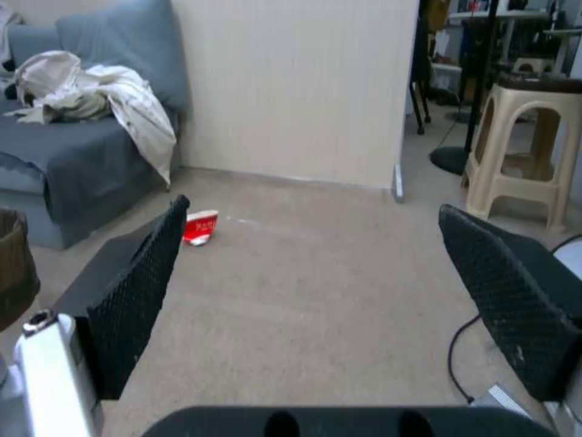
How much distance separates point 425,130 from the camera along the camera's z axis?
2456 millimetres

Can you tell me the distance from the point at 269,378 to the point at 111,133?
0.97 metres

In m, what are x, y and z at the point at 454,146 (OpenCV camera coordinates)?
(1.160, -0.396, 2.119)

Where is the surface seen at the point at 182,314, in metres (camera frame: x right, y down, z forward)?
(-0.303, 0.195, 0.820)

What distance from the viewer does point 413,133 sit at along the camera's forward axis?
7.796 ft

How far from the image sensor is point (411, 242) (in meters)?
1.13

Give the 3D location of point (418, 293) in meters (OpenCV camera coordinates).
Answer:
(0.382, 0.167, 0.904)

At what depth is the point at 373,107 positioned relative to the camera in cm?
139.9

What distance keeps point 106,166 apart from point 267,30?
0.83 m

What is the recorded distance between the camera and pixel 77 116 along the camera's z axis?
1.21m

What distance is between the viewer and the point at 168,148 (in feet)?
4.49

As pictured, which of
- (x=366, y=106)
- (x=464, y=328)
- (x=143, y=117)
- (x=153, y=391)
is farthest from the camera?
(x=366, y=106)

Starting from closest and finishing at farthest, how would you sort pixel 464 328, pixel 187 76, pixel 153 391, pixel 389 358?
pixel 153 391
pixel 389 358
pixel 464 328
pixel 187 76

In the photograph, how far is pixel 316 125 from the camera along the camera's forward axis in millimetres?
1479

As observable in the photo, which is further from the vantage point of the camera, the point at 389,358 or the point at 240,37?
the point at 240,37

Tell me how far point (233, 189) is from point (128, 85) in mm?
573

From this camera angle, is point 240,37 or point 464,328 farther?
point 240,37

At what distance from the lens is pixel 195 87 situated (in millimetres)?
1545

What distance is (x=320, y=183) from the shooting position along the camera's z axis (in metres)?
1.53

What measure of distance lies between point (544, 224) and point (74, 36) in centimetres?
224.7

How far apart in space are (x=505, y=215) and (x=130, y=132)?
1627 millimetres

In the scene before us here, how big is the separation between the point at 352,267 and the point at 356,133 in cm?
63.8

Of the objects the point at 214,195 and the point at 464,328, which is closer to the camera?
the point at 464,328
